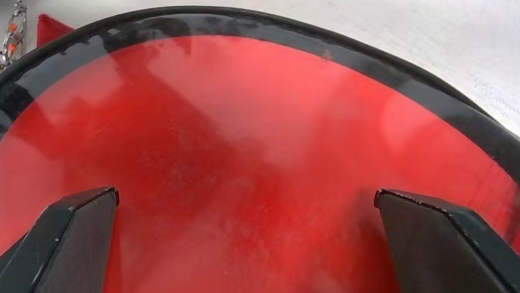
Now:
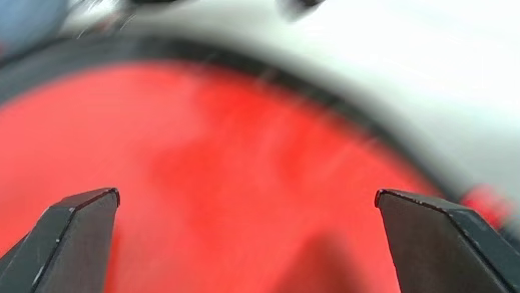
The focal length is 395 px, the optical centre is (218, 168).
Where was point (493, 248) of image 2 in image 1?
on the gripper
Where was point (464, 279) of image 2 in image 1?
on the gripper
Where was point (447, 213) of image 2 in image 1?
on the gripper
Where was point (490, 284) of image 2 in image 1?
on the gripper
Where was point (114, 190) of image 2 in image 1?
on the gripper
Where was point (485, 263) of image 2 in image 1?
on the gripper
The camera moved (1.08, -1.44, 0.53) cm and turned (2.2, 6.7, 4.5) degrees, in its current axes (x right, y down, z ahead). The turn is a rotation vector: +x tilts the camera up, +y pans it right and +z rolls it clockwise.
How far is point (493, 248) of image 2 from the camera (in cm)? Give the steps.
Match in image 1: it moves with the camera, so can't triangulate
Estimated depth ≈ 6.7 cm
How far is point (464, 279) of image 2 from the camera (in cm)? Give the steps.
Match in image 1: it moves with the camera, so can't triangulate
Estimated depth ≈ 6.9 cm
